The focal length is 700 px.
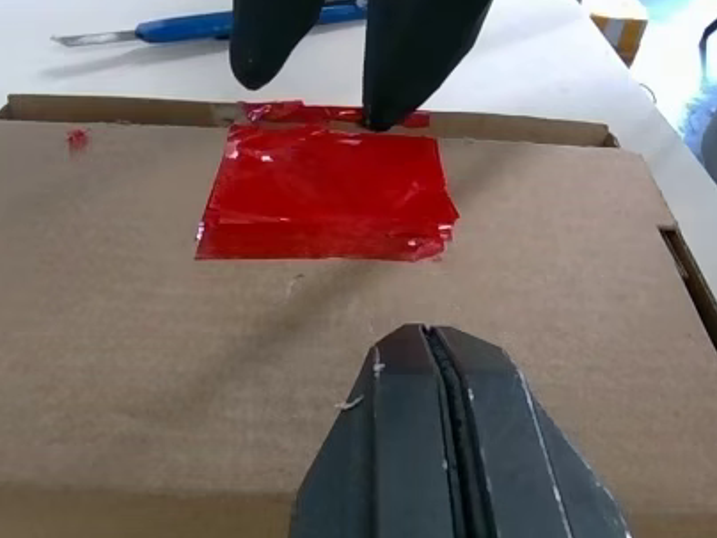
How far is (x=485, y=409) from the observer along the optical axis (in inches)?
2.75

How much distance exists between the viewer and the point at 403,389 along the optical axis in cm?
7.4

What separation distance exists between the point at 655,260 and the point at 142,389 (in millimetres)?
92

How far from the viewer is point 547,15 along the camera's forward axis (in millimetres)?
341

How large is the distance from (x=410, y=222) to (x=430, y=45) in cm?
4.5

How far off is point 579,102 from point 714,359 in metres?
0.198

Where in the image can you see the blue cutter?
[226,23]

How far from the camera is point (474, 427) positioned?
67 mm

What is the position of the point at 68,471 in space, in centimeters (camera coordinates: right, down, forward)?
(-3.8, 2.6, 9.0)

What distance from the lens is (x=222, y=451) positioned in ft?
0.305

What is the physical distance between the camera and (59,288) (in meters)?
0.115

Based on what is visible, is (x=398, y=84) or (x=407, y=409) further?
(x=398, y=84)

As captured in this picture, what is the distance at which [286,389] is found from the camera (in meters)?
0.101

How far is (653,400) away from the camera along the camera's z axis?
10.3cm

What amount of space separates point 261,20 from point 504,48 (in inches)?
6.35

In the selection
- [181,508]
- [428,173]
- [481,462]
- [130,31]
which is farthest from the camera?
[130,31]

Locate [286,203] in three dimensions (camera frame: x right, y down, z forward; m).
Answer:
(-0.014, -0.012, 0.133)

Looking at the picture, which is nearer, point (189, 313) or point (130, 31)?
point (189, 313)
